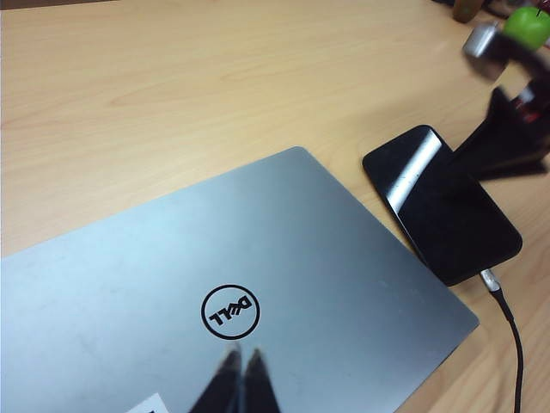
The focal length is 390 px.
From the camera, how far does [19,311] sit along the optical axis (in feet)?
0.787

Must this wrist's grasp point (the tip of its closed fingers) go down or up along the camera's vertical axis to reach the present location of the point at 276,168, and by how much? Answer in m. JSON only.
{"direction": "up", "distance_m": 0.075}

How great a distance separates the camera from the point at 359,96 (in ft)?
1.724

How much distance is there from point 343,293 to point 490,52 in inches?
9.77

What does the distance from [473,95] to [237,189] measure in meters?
0.444

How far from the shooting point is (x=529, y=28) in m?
0.700

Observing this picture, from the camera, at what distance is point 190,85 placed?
463 mm

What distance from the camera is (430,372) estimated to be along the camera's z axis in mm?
272

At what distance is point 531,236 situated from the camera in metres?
0.412

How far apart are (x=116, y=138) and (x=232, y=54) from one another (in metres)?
0.222

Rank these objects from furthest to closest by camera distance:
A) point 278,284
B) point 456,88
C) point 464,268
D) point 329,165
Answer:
point 456,88, point 329,165, point 464,268, point 278,284

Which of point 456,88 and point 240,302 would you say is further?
point 456,88

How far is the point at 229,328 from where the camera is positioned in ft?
0.856

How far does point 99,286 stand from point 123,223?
0.054m

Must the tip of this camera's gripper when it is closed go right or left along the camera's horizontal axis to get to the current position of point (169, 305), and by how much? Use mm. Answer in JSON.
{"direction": "left", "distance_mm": 66}

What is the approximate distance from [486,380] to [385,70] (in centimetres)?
44.8

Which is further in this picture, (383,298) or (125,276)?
(383,298)

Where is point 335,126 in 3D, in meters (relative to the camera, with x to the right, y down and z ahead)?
(0.064, -0.097, 0.470)

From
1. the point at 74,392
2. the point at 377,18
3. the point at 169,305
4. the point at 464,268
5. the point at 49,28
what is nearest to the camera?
the point at 74,392

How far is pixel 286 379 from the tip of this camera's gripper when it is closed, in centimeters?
16.9

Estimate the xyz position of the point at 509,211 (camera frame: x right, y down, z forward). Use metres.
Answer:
(0.250, 0.004, 0.432)

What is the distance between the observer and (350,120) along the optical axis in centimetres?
48.5

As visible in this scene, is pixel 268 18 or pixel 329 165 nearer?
pixel 329 165

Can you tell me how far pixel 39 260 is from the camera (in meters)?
0.263

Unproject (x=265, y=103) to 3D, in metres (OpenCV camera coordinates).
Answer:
(-0.020, -0.125, 0.471)

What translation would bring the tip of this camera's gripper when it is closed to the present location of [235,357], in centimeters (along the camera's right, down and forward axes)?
(-2.1, 5.8, 15.5)

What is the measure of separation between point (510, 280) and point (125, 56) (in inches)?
19.16
